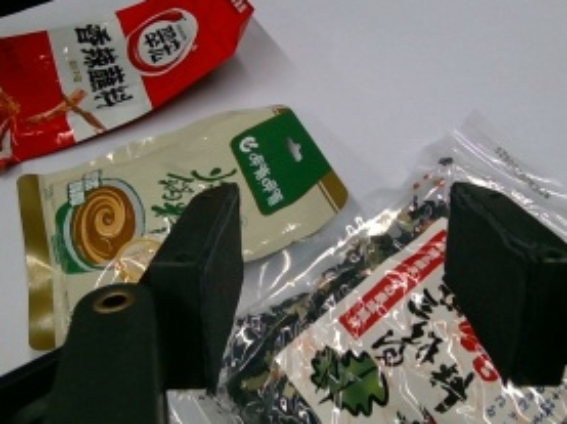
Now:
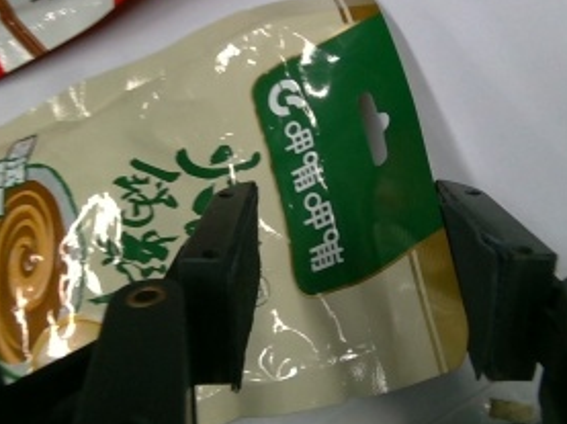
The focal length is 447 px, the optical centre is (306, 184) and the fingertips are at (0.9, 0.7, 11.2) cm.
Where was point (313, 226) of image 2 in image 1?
[267, 190]
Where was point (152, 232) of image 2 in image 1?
[181, 203]
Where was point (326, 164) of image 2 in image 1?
[271, 167]
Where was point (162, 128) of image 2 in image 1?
[182, 161]
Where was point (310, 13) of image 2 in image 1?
[257, 112]
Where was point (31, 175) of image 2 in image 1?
[104, 183]
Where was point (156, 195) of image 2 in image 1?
[182, 188]
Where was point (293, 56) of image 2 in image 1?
[251, 127]
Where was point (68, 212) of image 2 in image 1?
[132, 196]
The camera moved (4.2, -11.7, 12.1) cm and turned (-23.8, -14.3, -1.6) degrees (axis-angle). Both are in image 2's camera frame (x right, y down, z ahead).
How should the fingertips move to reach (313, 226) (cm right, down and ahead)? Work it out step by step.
Match in image 1: (267, 190)
Lens distortion: small
Without the rotation = (267, 190) rotated by (23.8, 14.3, 1.6) degrees = (385, -8)
Parallax in y = -8 - 226 = -234 px
Pixels from centre = -8 - 184 = -192 px
Depth = (focal length * move down - pixels from centre * move ahead) / parallax = (447 * (-11.7) - (-192) * 12.1) / (-234) = (-5229.9 - (-2323.2)) / (-234) = -2906.7 / (-234) = 12.4 cm
Right of the camera = (x - centre x) * depth / focal length = (313 - 306) * 12.4 / 447 = 0.2 cm
Down from the camera = (y - centre y) * depth / focal length = (226 - 184) * 12.4 / 447 = 1.2 cm
From the fingertips = (right, down, depth) - fingertips = (0.2, 1.2, 12.4) - (0.9, 0.7, 11.2) = (-0.7, 0.5, 1.2) cm
Between the fingers? maybe
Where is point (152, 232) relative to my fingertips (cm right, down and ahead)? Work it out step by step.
Match in image 1: (181, 203)
Lens distortion: small
Without the rotation = (181, 203) rotated by (23.8, 14.3, 1.6) degrees = (295, 9)
Parallax in y = 9 - 232 = -223 px
Pixels from centre = 9 - 184 = -175 px
Depth = (focal length * move down - pixels from centre * move ahead) / parallax = (447 * (-11.7) - (-175) * 12.1) / (-223) = (-5229.9 - (-2117.5)) / (-223) = -3112.4 / (-223) = 14.0 cm
Right of the camera = (x - centre x) * depth / focal length = (152 - 306) * 14.0 / 447 = -4.8 cm
Down from the camera = (y - centre y) * depth / focal length = (232 - 184) * 14.0 / 447 = 1.5 cm
From the fingertips = (right, down, depth) - fingertips = (-4.8, 1.5, 14.0) - (0.9, 0.7, 11.2) = (-5.7, 0.8, 2.8) cm
Between the fingers? no
